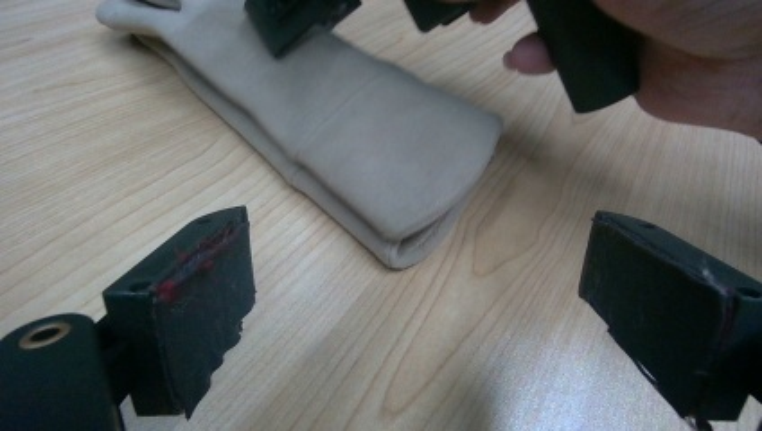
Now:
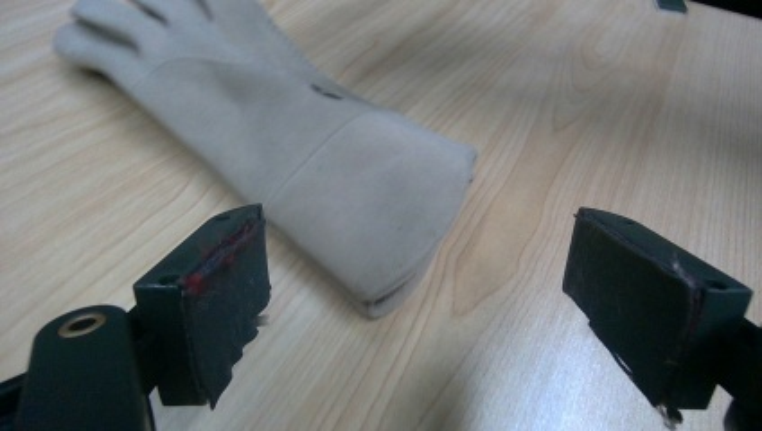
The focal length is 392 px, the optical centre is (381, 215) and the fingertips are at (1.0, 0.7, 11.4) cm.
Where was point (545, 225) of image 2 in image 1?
[565, 203]
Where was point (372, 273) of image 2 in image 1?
[400, 212]
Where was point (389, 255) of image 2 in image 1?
[417, 197]
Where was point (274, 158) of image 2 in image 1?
[309, 104]
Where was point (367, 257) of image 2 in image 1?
[395, 197]
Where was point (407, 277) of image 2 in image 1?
[434, 217]
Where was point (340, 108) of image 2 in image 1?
[372, 63]
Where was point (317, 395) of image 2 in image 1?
[336, 336]
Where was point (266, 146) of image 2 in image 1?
[302, 93]
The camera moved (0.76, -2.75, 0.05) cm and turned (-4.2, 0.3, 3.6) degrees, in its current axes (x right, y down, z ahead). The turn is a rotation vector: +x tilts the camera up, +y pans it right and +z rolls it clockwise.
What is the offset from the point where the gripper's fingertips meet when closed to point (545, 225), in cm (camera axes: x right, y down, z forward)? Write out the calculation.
In image 1: (565, 203)
Lens distortion: small
Corrected for the turn = (565, 203) rotated by (4.2, -0.3, -3.6) degrees = (562, 163)
Parallax in y = 163 − 225 = -62 px
Pixels from centre = 163 − 215 = -52 px
Depth = (focal length × move down − pixels from centre × move ahead) / parallax = (392 × (-2.75) − (-52) × 0.05) / (-62) = (-1078 − (-2.6)) / (-62) = -1075.4 / (-62) = 17.3 cm
Right of the camera = (x − centre x) × depth / focal length = (545 − 381) × 17.3 / 392 = 7.2 cm
Down from the camera = (y − centre y) × depth / focal length = (225 − 215) × 17.3 / 392 = 0.4 cm
Offset = (right, down, depth) − fingertips = (7.2, 0.4, 17.3) − (1.0, 0.7, 11.4) = (6.2, -0.3, 5.9) cm
Is that point where the fingertips would close? no
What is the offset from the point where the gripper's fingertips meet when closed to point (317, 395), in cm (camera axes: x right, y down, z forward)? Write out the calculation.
In image 1: (336, 336)
Lens distortion: small
Corrected for the turn = (336, 336) rotated by (4.2, -0.3, -3.6) degrees = (341, 308)
Parallax in y = 308 − 395 = -87 px
Pixels from centre = 308 − 215 = 93 px
Depth = (focal length × move down − pixels from centre × move ahead) / parallax = (392 × (-2.75) − 93 × 0.05) / (-87) = (-1078 − 4.65) / (-87) = -1082.65 / (-87) = 12.4 cm
Right of the camera = (x − centre x) × depth / focal length = (317 − 381) × 12.4 / 392 = -2.0 cm
Down from the camera = (y − centre y) × depth / focal length = (395 − 215) × 12.4 / 392 = 5.7 cm
Offset = (right, down, depth) − fingertips = (-2.0, 5.7, 12.4) − (1.0, 0.7, 11.4) = (-3.0, 5.0, 1.0) cm
Is that point where the fingertips would close? no
